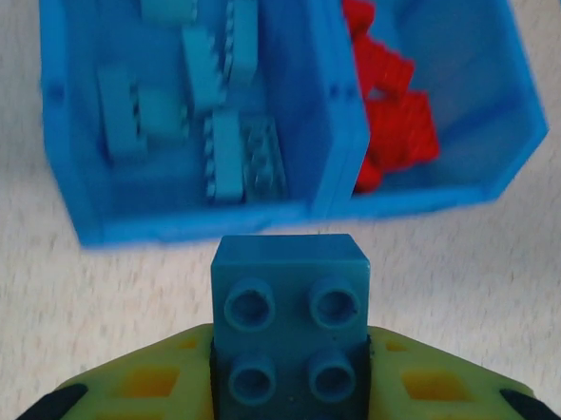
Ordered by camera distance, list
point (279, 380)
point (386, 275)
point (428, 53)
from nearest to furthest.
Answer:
point (279, 380), point (386, 275), point (428, 53)

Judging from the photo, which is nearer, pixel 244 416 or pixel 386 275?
pixel 244 416

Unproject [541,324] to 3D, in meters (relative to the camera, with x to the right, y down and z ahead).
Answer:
(0.253, 0.111, 0.350)

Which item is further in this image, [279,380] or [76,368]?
[76,368]

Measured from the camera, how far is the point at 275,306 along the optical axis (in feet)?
0.245

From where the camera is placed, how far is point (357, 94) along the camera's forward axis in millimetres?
216

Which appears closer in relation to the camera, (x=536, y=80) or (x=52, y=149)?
(x=52, y=149)

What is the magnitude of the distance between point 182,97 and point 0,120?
12.8 centimetres

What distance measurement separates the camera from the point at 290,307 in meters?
0.075

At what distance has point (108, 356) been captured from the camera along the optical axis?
251mm

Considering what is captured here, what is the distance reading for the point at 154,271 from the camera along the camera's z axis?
27.0 cm

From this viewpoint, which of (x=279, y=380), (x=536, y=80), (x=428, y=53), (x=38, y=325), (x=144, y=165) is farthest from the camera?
(x=536, y=80)

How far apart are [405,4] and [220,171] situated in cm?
26.2

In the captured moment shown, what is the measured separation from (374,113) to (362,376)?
263mm

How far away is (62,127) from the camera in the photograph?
6.63 inches

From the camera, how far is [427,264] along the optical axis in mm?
331

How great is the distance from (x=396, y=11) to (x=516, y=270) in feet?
0.938

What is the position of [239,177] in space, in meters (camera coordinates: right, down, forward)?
(-0.029, -0.023, 0.265)

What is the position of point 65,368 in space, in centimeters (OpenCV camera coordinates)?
(-14.2, 10.4, 24.3)

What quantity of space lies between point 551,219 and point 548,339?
123mm

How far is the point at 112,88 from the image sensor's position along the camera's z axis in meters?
0.255

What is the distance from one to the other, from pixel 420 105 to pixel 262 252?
0.310 metres

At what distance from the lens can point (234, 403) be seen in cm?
7.7
